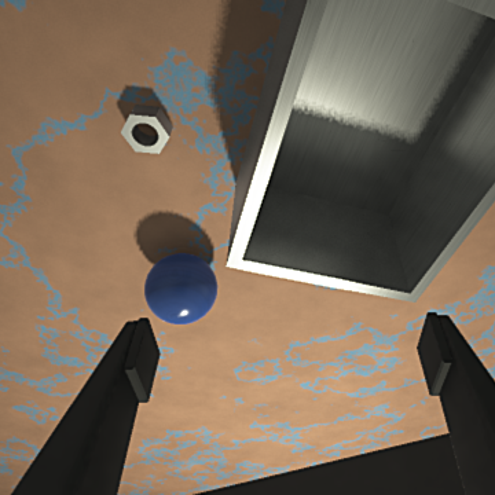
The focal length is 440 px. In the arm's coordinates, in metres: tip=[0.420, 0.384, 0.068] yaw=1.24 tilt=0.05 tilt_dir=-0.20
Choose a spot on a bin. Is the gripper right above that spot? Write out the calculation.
Bin: at (398, 132)
Where the gripper would land: (284, 118)
Gap right in the picture ≈ 0.075 m
Gap up in the picture ≈ -0.052 m
Picture right, in the arm's axes = (cos(yaw), sin(yaw)) = (cos(1.24), sin(1.24)) = (0.325, 0.946)
Picture up, in the arm's axes = (-sin(yaw), cos(yaw)) = (-0.946, 0.325)
Move = gap right × picture right + gap up × picture up = 0.075 × (0.325, 0.946) + (-0.052) × (-0.946, 0.325) = (0.074, 0.054) m
New position = tip + move = (0.420, 0.384) + (0.074, 0.054) = (0.494, 0.438) m
Length of the move = √(0.074² + 0.054²) = 0.092 m
Lined up (within 0.02 m)? 0.092 ≥ 0.02, so no
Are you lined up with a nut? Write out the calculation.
Nut: at (142, 138)
Where the gripper would land: (284, 118)
Gap right in the picture ≈ -0.091 m
Gap up in the picture ≈ -0.052 m
Picture right, in the arm's axes = (cos(yaw), sin(yaw)) = (cos(1.24), sin(1.24)) = (0.325, 0.946)
Picture up, in the arm's axes = (-sin(yaw), cos(yaw)) = (-0.946, 0.325)
Move = gap right × picture right + gap up × picture up = -0.091 × (0.325, 0.946) + (-0.052) × (-0.946, 0.325) = (0.020, -0.103) m
New position = tip + move = (0.420, 0.384) + (0.020, -0.103) = (0.440, 0.281) m
Length of the move = √(0.020² + (-0.103)²) = 0.105 m
Lined up (within 0.02 m)? 0.105 ≥ 0.02, so no
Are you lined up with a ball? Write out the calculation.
Ball: at (180, 289)
Where the gripper would land: (284, 118)
Gap right in the picture ≈ -0.078 m
Gap up in the picture ≈ -0.154 m
Picture right, in the arm's axes = (cos(yaw), sin(yaw)) = (cos(1.24), sin(1.24)) = (0.325, 0.946)
Picture up, in the arm's axes = (-sin(yaw), cos(yaw)) = (-0.946, 0.325)
Move = gap right × picture right + gap up × picture up = -0.078 × (0.325, 0.946) + (-0.154) × (-0.946, 0.325) = (0.120, -0.124) m
New position = tip + move = (0.420, 0.384) + (0.120, -0.124) = (0.540, 0.260) m
Length of the move = √(0.120² + (-0.124)²) = 0.173 m
Lined up (within 0.02 m)? 0.173 ≥ 0.02, so no
